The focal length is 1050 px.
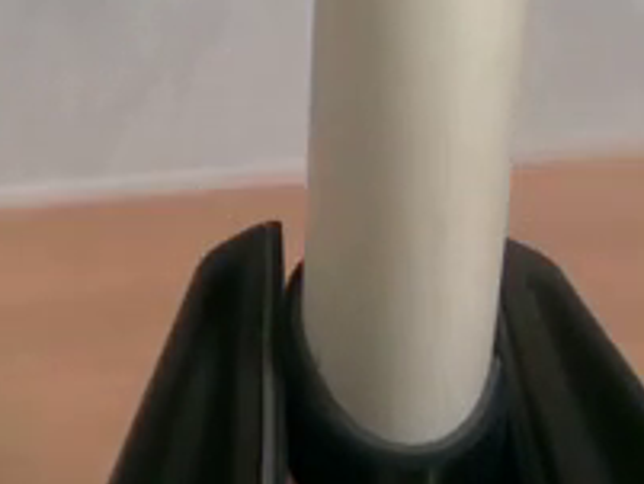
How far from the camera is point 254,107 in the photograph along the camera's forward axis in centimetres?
67.9

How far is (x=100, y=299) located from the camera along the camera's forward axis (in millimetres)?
566

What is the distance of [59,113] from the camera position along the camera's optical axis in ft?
2.120

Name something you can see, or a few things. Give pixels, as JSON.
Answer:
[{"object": "cream-handled utensil", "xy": [421, 81]}]

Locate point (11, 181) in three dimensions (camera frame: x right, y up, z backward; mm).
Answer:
(-197, 38, -662)

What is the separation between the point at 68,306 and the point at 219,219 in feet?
0.388

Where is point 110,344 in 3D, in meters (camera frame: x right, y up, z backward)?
(-0.109, -0.054, -0.537)

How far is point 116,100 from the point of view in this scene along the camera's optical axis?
652 millimetres

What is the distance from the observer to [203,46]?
0.644 metres

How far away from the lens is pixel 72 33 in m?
0.617

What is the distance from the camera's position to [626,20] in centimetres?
71.4

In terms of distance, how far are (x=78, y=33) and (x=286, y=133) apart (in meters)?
0.149

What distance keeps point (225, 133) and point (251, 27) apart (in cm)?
7.4

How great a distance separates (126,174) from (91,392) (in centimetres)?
20.5

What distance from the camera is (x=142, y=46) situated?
63.4 centimetres
